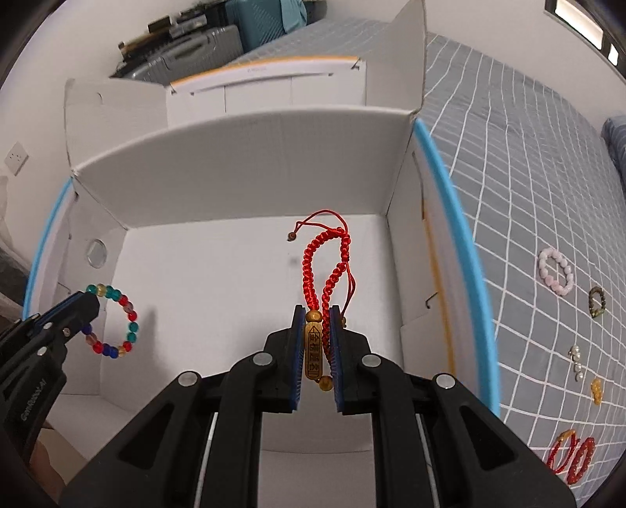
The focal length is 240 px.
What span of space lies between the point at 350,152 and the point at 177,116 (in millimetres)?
349

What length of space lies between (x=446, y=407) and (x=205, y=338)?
0.20 metres

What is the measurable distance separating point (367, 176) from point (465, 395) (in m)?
0.17

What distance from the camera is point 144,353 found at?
0.588 feet

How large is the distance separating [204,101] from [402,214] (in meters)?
0.36

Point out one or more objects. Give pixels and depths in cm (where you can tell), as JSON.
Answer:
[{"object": "dark ring", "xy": [597, 301]}, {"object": "pink bead bracelet", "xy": [556, 272]}, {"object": "box", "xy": [250, 156], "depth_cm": 17.1}, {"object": "red braided cord bracelet", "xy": [327, 270]}, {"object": "grey checked bed", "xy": [528, 164]}]

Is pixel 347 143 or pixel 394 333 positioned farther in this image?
pixel 394 333

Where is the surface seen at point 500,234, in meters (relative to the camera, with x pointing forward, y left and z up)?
(0.229, -0.217, 0.024)

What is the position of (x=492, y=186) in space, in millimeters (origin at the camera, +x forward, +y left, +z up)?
(269, -247, 98)

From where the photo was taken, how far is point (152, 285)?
21.1cm

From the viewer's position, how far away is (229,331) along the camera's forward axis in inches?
7.54

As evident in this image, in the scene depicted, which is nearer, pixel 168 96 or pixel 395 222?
pixel 395 222

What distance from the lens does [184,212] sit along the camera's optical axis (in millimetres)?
228

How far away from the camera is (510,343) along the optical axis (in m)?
0.17

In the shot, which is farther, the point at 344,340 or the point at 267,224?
the point at 267,224

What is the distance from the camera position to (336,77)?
30.0 centimetres

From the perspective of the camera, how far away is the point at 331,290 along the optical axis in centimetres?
12.3

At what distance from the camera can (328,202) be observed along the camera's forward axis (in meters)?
0.22
